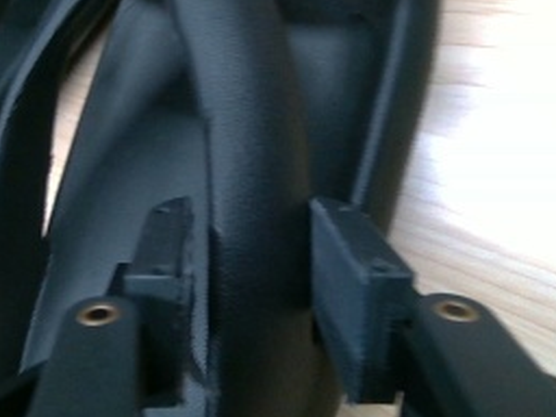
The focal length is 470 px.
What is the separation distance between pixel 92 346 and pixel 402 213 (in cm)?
11.2

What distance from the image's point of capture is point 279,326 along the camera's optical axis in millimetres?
92

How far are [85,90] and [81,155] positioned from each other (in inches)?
1.20

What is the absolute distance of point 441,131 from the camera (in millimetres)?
155

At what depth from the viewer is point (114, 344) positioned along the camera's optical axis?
60mm

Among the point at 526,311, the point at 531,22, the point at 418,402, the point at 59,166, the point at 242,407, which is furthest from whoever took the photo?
the point at 59,166

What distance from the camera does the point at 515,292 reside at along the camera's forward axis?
0.14 meters

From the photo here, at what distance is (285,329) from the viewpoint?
0.305 ft

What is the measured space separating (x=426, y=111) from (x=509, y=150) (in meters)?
0.03

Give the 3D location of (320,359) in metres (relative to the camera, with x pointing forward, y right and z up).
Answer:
(0.101, 0.008, -0.032)

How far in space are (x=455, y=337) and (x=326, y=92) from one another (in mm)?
91

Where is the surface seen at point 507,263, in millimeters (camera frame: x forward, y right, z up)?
(142, 63, -15)

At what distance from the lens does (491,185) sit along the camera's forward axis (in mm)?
148

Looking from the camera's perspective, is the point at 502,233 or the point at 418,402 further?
the point at 502,233

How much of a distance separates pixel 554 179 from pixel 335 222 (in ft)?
0.29

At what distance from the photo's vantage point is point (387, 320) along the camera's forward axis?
0.241ft

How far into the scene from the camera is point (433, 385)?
0.06 meters

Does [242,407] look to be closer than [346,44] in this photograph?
Yes

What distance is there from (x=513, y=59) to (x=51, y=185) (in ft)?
0.55

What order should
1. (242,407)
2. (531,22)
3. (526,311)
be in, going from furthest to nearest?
(531,22)
(526,311)
(242,407)

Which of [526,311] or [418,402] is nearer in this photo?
[418,402]

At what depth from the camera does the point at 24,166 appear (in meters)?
0.17

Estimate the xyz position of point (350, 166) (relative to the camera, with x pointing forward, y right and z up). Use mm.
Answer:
(126, 18, 11)
